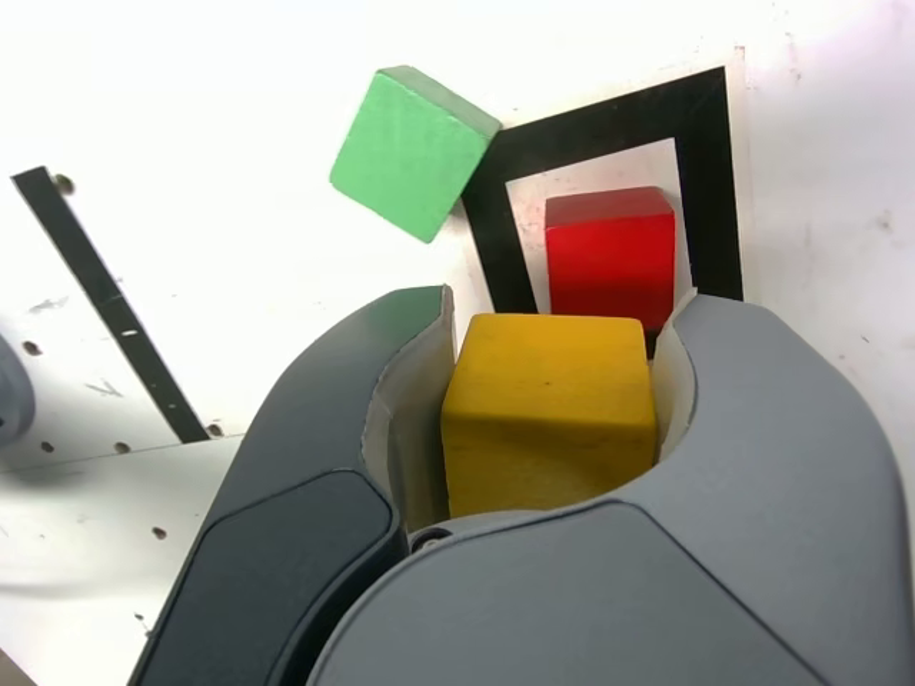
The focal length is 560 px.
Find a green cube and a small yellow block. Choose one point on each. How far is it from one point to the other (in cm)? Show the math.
Green cube: at (418, 142), depth ~ 17.1 cm
Small yellow block: at (548, 413), depth ~ 10.5 cm
Offset across the image ~ 8.0 cm
Depth offset = 17.1 - 10.5 = 6.6 cm
Total distance = sqrt(offset across the image**2 + depth offset**2) = sqrt(8.0**2 + 6.6**2) = 10.4 cm
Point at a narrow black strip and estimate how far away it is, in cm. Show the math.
Position in the image: (36, 186)
Opposite edges: (27, 172), (195, 441)
Apparent size = sqrt((195 - 27)**2 + (441 - 172)**2) = 317 px
True size ~ 14.9 cm
Depth = focal length * true size / apparent size = 560 * 14.9 / 317 = 26.3 cm
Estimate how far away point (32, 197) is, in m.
0.247
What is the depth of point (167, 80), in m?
0.213
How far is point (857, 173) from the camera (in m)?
0.192
